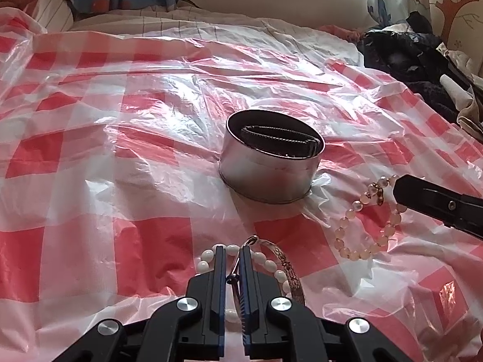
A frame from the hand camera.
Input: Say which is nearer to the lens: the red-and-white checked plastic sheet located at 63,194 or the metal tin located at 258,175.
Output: The red-and-white checked plastic sheet
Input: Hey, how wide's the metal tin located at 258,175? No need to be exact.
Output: 9 centimetres
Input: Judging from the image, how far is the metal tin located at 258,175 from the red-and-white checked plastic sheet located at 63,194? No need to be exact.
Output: 16 centimetres
